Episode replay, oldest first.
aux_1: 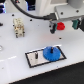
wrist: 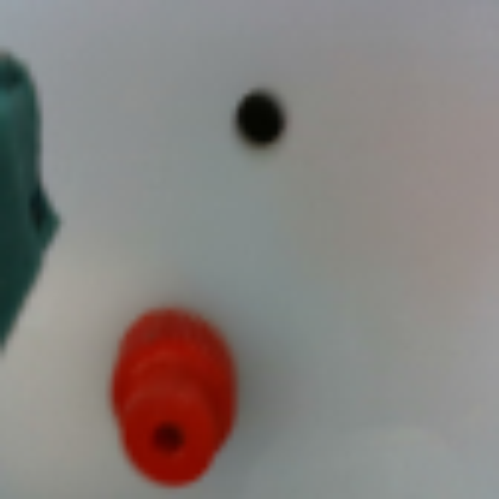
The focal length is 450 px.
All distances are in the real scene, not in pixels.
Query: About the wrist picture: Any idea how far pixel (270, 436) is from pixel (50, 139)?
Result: 29.2 centimetres.
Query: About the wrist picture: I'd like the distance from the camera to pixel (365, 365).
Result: 33.5 centimetres.
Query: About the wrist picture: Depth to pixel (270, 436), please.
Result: 35.6 centimetres.
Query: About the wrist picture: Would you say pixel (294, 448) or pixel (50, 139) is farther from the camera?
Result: Pixel (294, 448).
